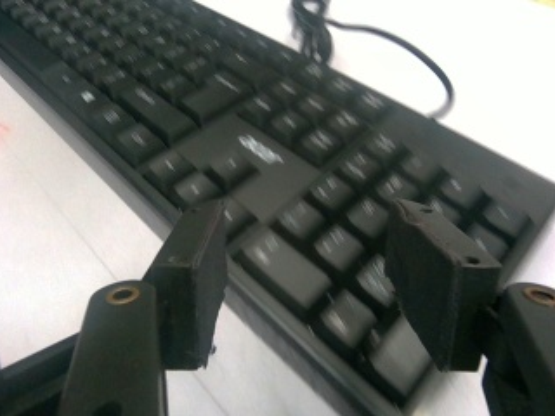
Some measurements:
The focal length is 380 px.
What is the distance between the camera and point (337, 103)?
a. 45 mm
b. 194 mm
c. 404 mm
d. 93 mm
b. 194 mm
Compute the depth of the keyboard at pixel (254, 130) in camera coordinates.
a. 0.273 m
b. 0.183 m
b. 0.183 m
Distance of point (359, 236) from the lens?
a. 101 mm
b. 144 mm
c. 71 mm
b. 144 mm
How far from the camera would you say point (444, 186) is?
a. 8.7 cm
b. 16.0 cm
b. 16.0 cm
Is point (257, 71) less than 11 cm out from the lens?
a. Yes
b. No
b. No
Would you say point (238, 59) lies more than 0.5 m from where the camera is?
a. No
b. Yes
a. No
